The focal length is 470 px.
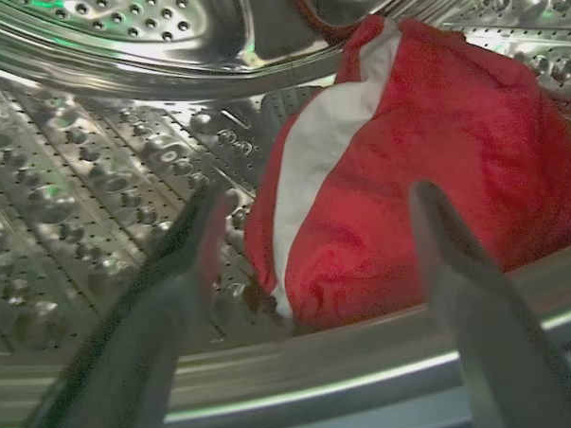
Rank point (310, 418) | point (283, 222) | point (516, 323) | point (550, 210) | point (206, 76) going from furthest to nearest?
point (206, 76) → point (283, 222) → point (550, 210) → point (310, 418) → point (516, 323)

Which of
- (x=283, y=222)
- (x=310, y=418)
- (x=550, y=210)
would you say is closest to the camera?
(x=310, y=418)

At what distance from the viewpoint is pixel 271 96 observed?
396mm

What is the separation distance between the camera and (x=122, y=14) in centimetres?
36.2

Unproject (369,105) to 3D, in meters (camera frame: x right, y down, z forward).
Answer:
(0.055, -0.070, 0.297)

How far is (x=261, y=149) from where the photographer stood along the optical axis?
370mm

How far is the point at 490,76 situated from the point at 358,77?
89mm

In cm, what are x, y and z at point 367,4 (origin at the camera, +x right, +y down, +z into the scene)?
(6.9, -17.8, 37.9)

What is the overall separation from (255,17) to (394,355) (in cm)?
29.8

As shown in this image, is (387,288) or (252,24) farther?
(252,24)

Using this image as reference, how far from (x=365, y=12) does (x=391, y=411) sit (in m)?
0.322

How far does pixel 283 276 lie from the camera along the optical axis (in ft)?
0.873

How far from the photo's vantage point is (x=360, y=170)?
27.3cm

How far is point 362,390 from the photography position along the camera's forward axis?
0.181 meters

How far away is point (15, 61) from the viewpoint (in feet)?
1.129

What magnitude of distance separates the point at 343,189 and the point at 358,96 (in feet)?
0.227

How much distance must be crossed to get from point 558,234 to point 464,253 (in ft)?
0.538

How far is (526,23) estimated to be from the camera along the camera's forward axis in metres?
0.309

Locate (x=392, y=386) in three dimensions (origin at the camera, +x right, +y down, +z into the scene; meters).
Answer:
(0.040, 0.064, 0.178)

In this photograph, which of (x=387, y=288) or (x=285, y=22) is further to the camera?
(x=285, y=22)

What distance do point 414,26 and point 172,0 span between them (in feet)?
0.614

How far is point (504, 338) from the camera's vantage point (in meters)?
0.070

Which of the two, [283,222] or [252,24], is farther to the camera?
[252,24]
